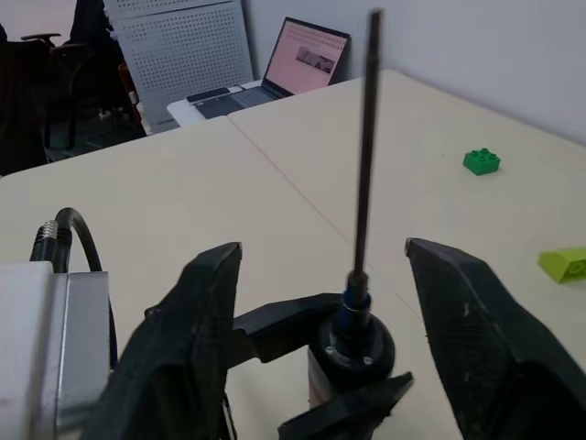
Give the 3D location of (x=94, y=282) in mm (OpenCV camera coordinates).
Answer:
(-57, 18, 102)

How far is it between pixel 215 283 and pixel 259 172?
48.6cm

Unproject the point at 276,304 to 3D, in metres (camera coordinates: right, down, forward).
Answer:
(-0.006, 0.036, 0.155)

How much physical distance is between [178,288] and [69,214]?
0.306ft

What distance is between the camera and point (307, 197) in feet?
1.641

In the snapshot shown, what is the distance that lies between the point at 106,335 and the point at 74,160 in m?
0.653

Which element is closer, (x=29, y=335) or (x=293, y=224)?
(x=29, y=335)

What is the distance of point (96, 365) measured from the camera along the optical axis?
8.8 centimetres

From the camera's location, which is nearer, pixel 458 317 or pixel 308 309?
pixel 458 317

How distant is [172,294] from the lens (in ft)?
0.268

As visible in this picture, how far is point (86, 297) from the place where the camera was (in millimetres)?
98

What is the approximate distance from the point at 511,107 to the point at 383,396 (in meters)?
0.676

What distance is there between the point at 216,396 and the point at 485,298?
62 mm

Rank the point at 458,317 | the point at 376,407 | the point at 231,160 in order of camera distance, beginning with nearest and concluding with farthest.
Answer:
the point at 458,317
the point at 376,407
the point at 231,160

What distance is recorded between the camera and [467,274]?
2.89 inches

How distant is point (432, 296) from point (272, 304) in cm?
8.2

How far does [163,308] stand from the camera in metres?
0.079

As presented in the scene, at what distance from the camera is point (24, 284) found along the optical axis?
9.4 centimetres

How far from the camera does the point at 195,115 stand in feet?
3.763

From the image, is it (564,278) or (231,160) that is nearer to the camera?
(564,278)

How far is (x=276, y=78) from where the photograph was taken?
125.8 cm

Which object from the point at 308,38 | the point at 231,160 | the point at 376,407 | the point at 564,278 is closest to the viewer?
the point at 376,407

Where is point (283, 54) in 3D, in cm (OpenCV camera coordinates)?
(-2.8, -57.5, 122.7)
